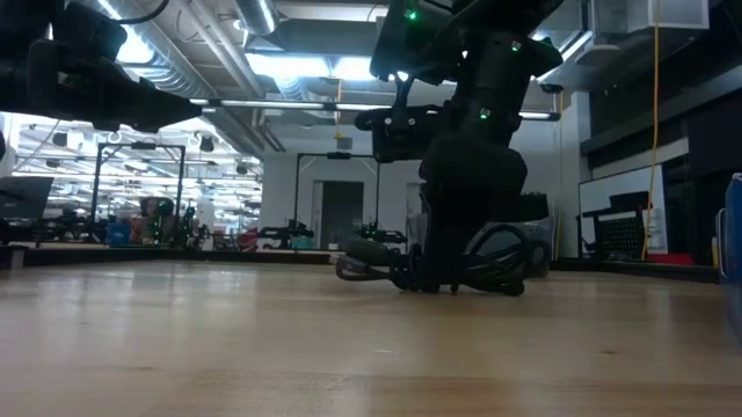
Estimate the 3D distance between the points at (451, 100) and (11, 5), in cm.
42.7
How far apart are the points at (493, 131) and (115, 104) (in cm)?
34.9
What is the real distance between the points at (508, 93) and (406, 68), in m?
0.082
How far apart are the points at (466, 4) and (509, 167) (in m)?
0.156
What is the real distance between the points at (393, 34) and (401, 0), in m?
0.026
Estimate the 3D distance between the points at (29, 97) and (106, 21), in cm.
12.4
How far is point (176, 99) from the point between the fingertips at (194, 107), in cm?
2.3
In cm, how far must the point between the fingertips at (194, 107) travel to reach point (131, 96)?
5.6
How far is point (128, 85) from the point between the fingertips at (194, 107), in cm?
6.0
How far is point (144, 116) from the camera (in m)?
0.369
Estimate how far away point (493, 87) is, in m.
0.291
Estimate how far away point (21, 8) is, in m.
0.367
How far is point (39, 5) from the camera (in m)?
0.380
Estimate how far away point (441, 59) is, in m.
0.292
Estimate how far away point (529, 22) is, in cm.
30.7
